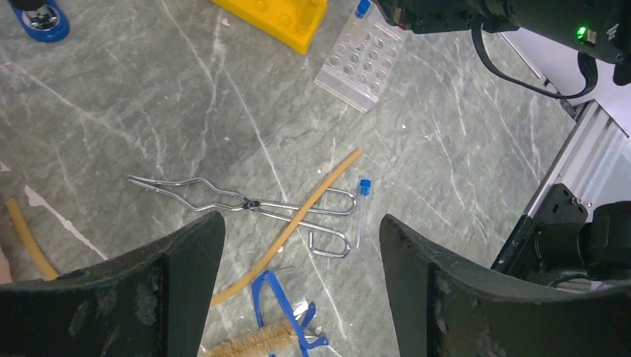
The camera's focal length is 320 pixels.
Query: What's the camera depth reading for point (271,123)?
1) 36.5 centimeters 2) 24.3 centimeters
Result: 1)
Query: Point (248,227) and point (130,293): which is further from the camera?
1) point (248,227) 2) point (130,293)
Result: 1)
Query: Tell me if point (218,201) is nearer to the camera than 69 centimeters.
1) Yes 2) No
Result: 1)
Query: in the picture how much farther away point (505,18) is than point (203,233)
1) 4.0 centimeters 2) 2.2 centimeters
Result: 1)
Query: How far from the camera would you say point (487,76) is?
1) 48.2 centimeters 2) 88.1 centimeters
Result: 1)
